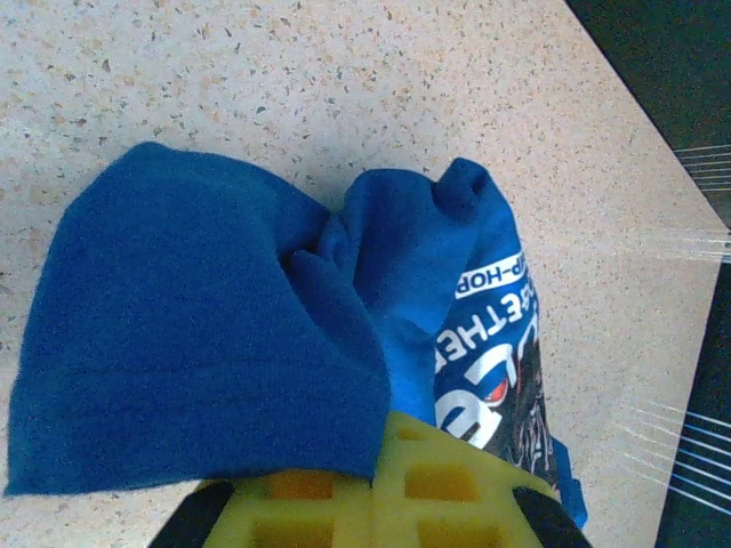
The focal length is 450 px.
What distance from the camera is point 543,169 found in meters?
0.33

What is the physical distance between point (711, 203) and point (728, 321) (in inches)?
7.64

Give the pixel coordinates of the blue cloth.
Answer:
[207,331]

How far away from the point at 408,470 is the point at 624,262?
0.44 m

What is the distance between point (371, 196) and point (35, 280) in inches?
4.82

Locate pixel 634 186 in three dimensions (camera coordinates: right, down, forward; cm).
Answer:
(25.9, -8.4, 42.5)

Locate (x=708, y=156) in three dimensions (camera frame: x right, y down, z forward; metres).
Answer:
(0.362, -0.123, 0.464)

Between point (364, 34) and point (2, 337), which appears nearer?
point (2, 337)

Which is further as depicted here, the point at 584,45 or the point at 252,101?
the point at 584,45

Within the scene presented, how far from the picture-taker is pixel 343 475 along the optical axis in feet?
0.21

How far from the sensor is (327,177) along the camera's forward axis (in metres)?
0.21

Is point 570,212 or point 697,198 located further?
point 697,198

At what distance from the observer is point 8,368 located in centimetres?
14.8

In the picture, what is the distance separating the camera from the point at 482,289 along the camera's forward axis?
0.654ft

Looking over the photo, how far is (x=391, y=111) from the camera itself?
0.23 metres

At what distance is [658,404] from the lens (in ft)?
1.79

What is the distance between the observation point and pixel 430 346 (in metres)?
0.17

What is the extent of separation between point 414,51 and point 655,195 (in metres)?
0.35
